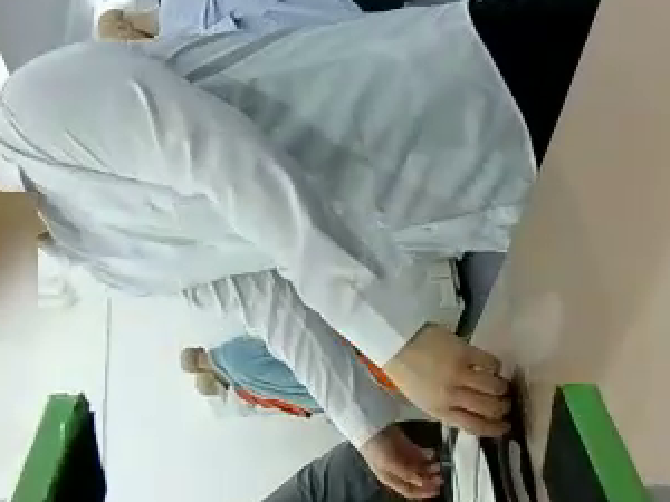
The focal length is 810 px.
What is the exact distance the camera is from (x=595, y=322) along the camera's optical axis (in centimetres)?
66.2

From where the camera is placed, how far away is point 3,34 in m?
3.451

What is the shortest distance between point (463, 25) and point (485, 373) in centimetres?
40.8

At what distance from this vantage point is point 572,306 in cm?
71.8

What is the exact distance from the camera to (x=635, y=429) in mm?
589

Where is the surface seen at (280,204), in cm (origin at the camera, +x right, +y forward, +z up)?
(-5.6, 82.4, 4.8)

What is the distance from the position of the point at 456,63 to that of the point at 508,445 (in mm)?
460

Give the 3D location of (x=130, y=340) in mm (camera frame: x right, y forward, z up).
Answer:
(-1579, 6121, -703)

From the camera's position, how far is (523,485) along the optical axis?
0.876m

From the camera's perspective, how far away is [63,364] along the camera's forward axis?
591.1 centimetres

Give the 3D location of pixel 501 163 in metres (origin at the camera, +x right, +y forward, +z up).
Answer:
(0.194, 0.925, 0.100)

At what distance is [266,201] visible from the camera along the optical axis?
825mm

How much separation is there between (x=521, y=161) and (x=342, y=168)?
0.209 metres

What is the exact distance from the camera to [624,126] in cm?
57.7

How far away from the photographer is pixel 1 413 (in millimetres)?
5190
